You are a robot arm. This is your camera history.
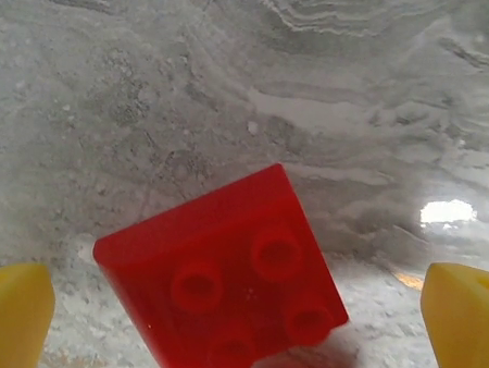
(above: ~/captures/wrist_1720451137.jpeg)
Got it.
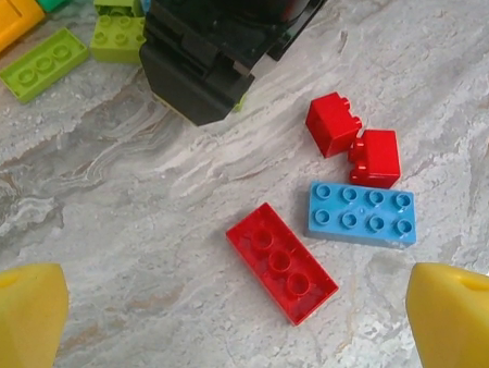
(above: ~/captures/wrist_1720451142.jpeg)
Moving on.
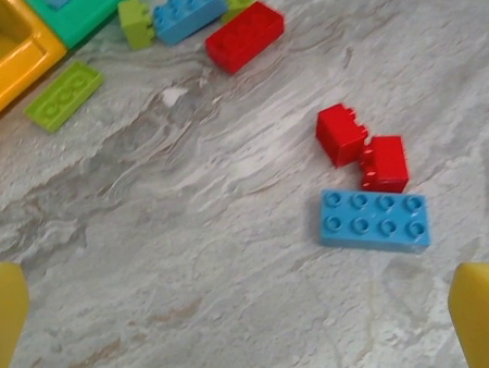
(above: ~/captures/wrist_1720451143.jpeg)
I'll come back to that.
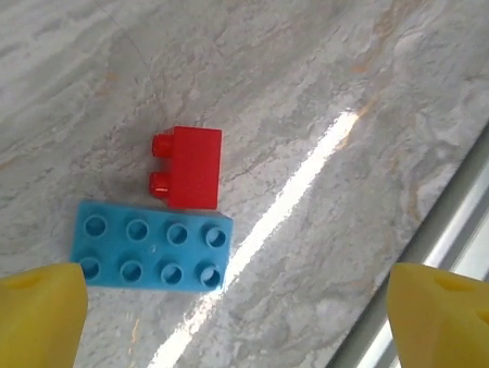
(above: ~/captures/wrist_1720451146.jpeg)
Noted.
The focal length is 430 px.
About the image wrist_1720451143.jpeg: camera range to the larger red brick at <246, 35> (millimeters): 351
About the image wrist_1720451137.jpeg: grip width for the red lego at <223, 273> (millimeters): 42
